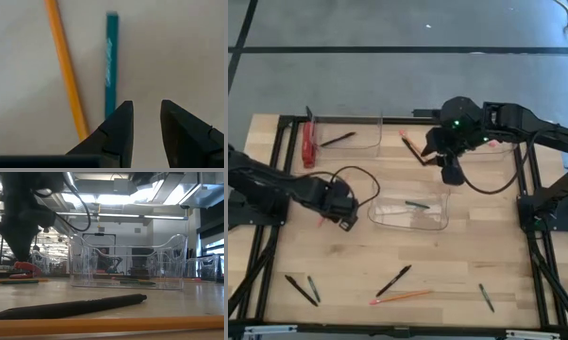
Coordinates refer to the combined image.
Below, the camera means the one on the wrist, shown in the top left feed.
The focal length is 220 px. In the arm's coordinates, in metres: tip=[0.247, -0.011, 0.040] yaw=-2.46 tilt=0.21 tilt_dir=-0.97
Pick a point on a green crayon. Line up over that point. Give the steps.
Green crayon: at (111, 65)
Where the gripper would land: (138, 90)
Error right in the image ~ -0.020 m
Error up in the image ~ 0.019 m
Image right, in the arm's axes = (cos(yaw), sin(yaw)) = (cos(-2.46), sin(-2.46)) = (-0.777, -0.630)
Image up, in the arm's axes = (-sin(yaw), cos(yaw)) = (0.630, -0.777)
Move = error right * image right + error up * image up = -0.020 * (-0.777, -0.630) + 0.019 * (0.630, -0.777) = (0.028, -0.002) m
New position = tip + move = (0.247, -0.011) + (0.028, -0.002) = (0.275, -0.013) m
Distance to move = sqrt(0.028**2 + (-0.002)**2) = 0.028 m
Already lined up (within 0.02 m)? 0.028 >= 0.02, so no
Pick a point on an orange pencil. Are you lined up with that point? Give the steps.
Orange pencil: at (60, 46)
Where the gripper would land: (138, 90)
Error right in the image ~ -0.055 m
Error up in the image ~ 0.033 m
Image right, in the arm's axes = (cos(yaw), sin(yaw)) = (cos(-2.46), sin(-2.46)) = (-0.777, -0.630)
Image up, in the arm's axes = (-sin(yaw), cos(yaw)) = (0.630, -0.777)
Move = error right * image right + error up * image up = -0.055 * (-0.777, -0.630) + 0.033 * (0.630, -0.777) = (0.064, 0.009) m
New position = tip + move = (0.247, -0.011) + (0.064, 0.009) = (0.311, -0.002) m
Distance to move = sqrt(0.064**2 + 0.009**2) = 0.065 m
Lined up (within 0.02 m)? 0.065 >= 0.02, so no
